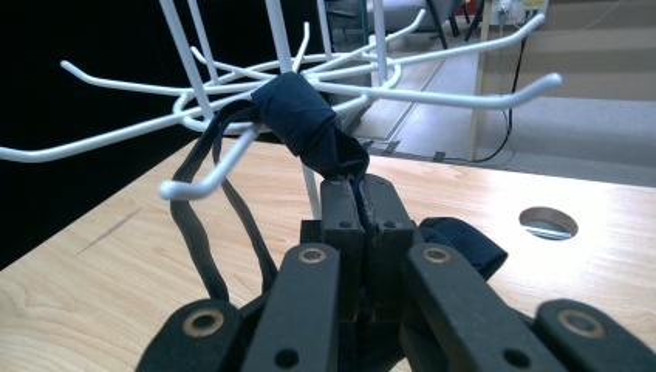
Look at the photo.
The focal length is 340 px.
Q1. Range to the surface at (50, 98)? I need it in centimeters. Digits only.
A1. 93.5

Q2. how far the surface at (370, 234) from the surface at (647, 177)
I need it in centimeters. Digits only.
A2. 171.2

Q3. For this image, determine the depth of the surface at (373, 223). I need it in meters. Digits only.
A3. 0.082

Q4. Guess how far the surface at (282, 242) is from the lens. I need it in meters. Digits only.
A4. 0.360

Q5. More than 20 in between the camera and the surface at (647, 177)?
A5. Yes.

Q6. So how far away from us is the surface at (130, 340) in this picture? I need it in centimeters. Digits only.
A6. 28.9

